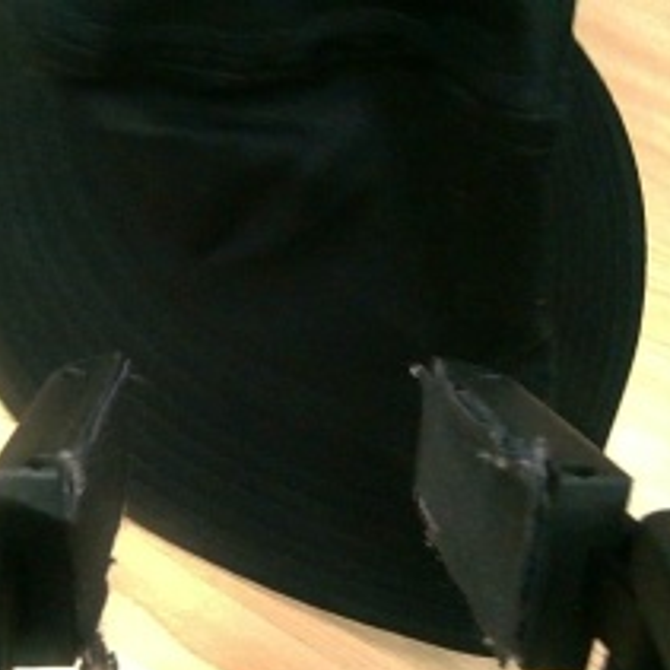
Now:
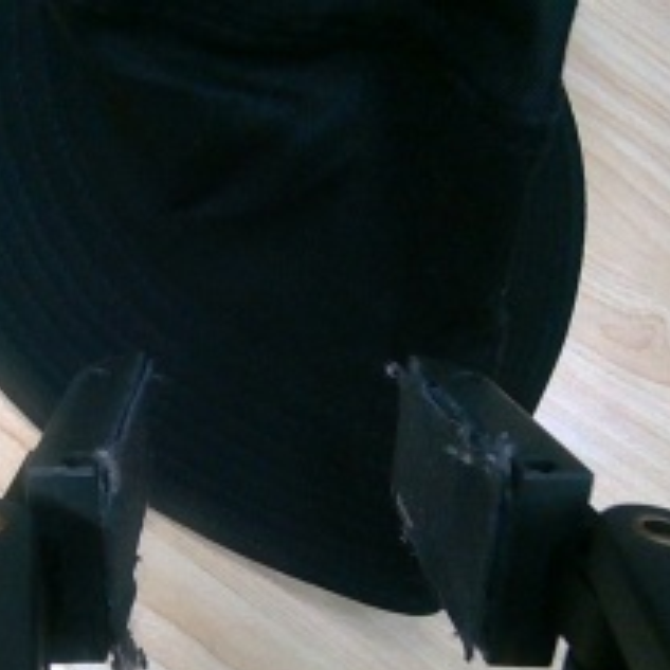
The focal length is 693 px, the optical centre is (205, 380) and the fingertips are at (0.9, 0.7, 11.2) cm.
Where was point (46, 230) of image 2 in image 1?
[77, 288]
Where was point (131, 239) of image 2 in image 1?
[161, 287]
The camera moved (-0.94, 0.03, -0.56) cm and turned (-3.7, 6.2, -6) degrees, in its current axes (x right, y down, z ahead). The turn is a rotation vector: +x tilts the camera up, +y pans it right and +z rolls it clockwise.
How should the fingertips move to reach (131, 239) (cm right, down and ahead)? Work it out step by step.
Same point in image 1: (161, 287)
Lens distortion: small
Corrected for the turn = (161, 287) rotated by (3.7, -6.2, 6) degrees = (97, 231)
Parallax in x = 97 - 131 = -34 px
Pixels from centre = 97 - 205 = -108 px
Depth = (focal length * move right - pixels from centre * move ahead) / parallax = (693 * (-0.94) - (-108) * (-0.56)) / (-34) = (-651.42 - 60.48) / (-34) = -711.9 / (-34) = 20.9 cm
Right of the camera = (x - centre x) * depth / focal length = (131 - 205) * 20.9 / 693 = -2.2 cm
Down from the camera = (y - centre y) * depth / focal length = (239 - 380) * 20.9 / 693 = -4.3 cm
Offset = (right, down, depth) - fingertips = (-2.2, -4.3, 20.9) - (0.9, 0.7, 11.2) = (-3.1, -5.0, 9.7) cm
If I closed now, would that point be between the fingertips? no
